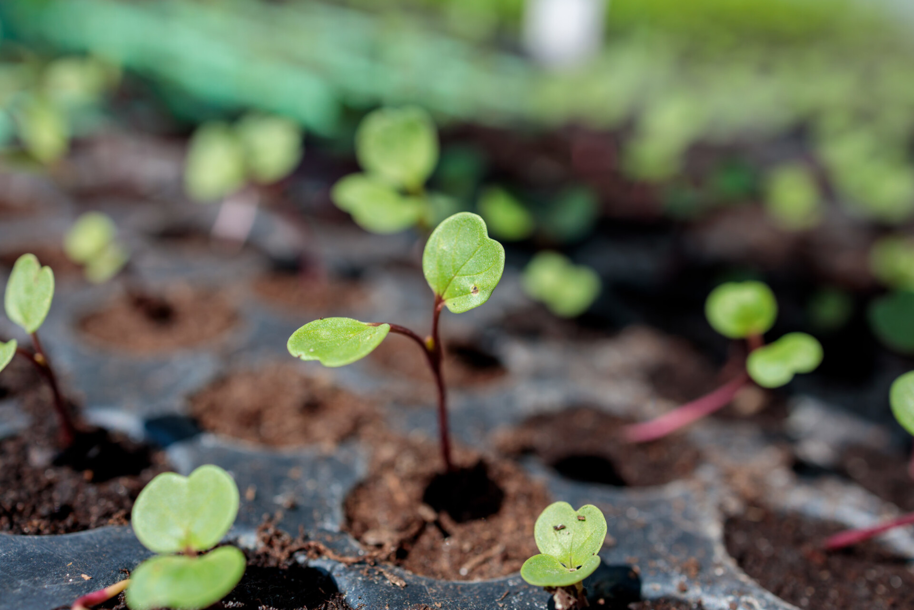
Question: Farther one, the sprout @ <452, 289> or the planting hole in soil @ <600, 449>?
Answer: planting hole in soil

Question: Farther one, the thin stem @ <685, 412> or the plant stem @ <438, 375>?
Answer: thin stem

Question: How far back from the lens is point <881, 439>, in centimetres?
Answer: 18.8

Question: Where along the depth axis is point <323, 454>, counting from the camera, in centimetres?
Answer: 15.9

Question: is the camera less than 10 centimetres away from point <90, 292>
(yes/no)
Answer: No.

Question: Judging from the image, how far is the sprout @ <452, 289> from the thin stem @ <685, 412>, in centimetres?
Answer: 8.4

